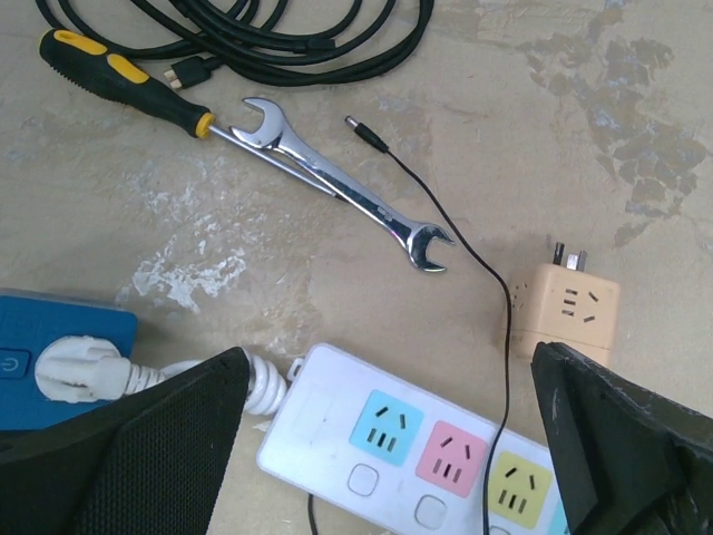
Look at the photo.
<question>From the tips of the fingers, how far forward along the approach axis is the blue box at (31, 318)? Write numbers in words.</question>
<answer>five centimetres</answer>
<question>How far should I advance the hand so its fingertips are level with the beige adapter? Write numbers in words.</question>
<answer>ten centimetres</answer>
<question>The gripper must shift which way to line up with the beige adapter, left or right?</question>
<answer>right</answer>
<question>if the hand moves 30 centimetres straight ahead, does it still fall short of the screwdriver</question>
<answer>no</answer>
<question>Give me the depth of the wrench. Write numbers in words.</question>
<answer>thirty-one centimetres</answer>
<question>In the photo, does the screwdriver appear to the left of the hand?</question>
<answer>yes</answer>
